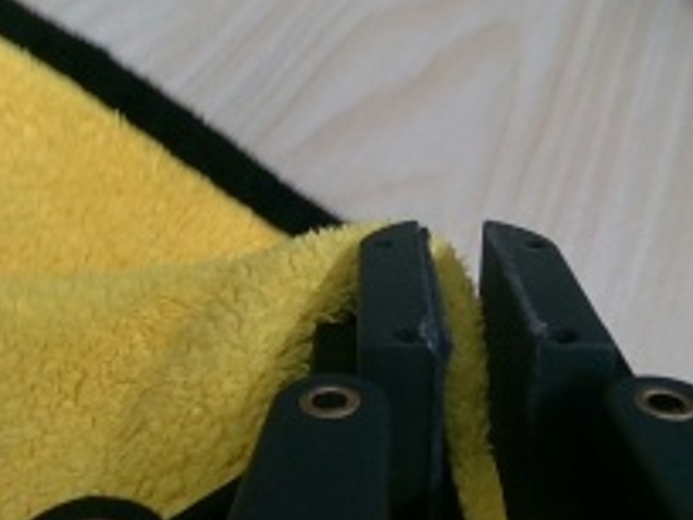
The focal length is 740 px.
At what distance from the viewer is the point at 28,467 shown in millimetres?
85

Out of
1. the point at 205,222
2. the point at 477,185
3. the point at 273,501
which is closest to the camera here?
the point at 273,501

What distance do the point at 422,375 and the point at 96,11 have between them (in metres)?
0.109

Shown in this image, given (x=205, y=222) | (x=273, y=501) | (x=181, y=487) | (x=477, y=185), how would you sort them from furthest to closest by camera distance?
(x=477, y=185) > (x=205, y=222) > (x=181, y=487) > (x=273, y=501)

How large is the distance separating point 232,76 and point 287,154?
21 millimetres

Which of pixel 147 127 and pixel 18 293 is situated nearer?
pixel 18 293

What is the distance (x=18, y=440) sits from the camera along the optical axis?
0.281 ft

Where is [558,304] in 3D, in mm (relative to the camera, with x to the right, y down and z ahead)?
(24, 5, 81)

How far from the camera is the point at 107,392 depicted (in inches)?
3.58

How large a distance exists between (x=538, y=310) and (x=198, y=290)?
4.5 cm

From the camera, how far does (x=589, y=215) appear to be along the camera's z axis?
158mm

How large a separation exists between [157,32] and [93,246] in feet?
0.166

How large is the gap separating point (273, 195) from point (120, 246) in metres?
0.028

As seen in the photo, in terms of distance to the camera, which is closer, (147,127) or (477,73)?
(147,127)

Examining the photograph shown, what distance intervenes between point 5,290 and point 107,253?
1.10 inches

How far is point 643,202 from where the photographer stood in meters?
0.165

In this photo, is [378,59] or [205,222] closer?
[205,222]

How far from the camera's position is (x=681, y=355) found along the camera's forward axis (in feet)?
0.482

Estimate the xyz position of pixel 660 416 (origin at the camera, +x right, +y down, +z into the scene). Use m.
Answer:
(0.028, 0.014, 0.065)

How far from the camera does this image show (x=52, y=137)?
0.128 meters

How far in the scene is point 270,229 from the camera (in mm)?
132

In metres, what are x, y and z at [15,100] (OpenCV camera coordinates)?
(-0.057, -0.028, 0.129)

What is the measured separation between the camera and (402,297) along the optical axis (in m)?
0.085
